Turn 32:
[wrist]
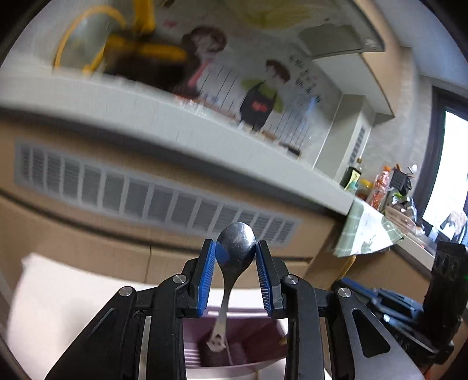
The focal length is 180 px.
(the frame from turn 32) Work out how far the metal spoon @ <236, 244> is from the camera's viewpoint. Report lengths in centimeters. 11.1 cm
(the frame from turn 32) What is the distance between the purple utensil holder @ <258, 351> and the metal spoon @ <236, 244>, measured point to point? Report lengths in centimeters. 27.2 cm
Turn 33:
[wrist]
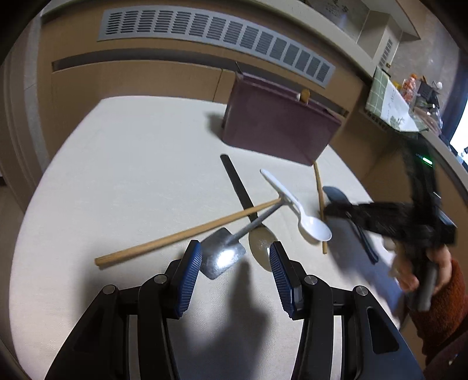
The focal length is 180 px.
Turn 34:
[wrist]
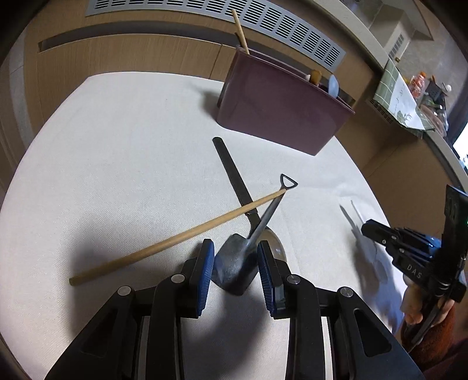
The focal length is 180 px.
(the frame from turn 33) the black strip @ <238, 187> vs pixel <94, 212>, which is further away the black strip @ <238, 187>
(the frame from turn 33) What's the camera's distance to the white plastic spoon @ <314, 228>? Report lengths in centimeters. 20.7 cm
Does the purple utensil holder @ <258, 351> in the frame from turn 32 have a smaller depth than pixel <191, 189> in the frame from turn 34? no
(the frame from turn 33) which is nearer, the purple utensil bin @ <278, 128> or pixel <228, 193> pixel <228, 193>
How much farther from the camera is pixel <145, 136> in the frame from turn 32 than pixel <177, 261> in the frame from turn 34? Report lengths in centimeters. 6.7 cm
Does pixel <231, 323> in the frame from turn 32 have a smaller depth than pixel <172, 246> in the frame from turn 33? no
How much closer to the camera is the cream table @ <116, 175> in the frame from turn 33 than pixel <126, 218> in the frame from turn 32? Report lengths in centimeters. 6.6 cm
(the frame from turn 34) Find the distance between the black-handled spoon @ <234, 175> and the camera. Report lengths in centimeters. 18.0 cm
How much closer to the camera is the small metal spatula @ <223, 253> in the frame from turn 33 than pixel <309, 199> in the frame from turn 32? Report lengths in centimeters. 18.1 cm
